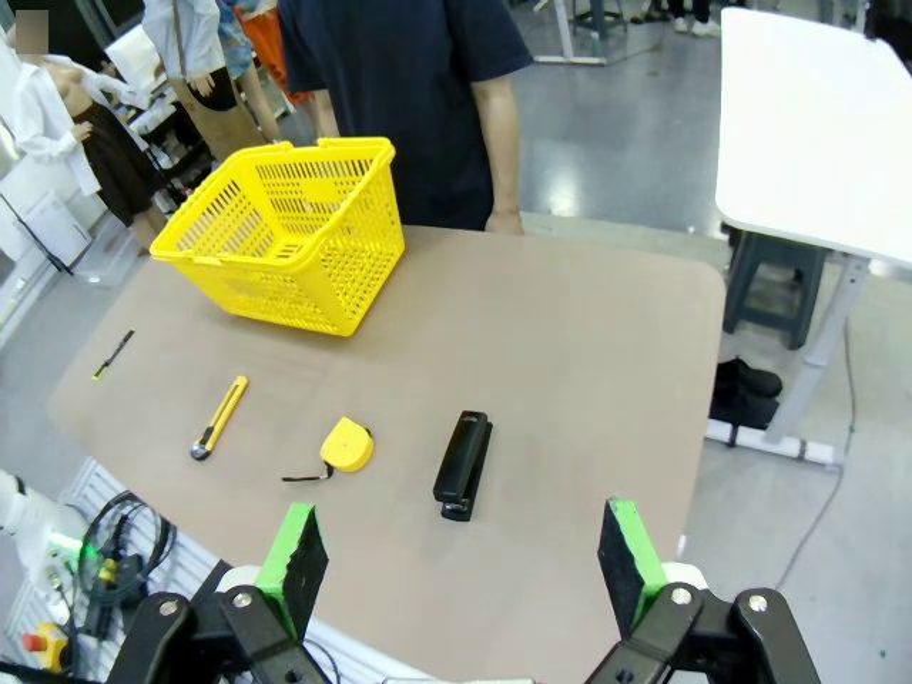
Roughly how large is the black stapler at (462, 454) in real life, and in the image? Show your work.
Real span ~ 11.8 cm
Edge pixels: (448, 517), (473, 412)
Span in the image = sqrt((473 - 448)**2 + (517 - 412)**2) = 108 px
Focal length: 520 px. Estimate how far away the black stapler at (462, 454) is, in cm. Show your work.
Distance from the camera = focal length * real span / span in the image = 520 * 11.8 / 108 = 56.8 cm
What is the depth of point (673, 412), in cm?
54.7
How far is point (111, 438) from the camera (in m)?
0.756
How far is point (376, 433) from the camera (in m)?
0.630
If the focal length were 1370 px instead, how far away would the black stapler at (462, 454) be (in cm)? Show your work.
Distance from the camera = focal length * real span / span in the image = 1370 * 11.8 / 108 = 149.7 cm
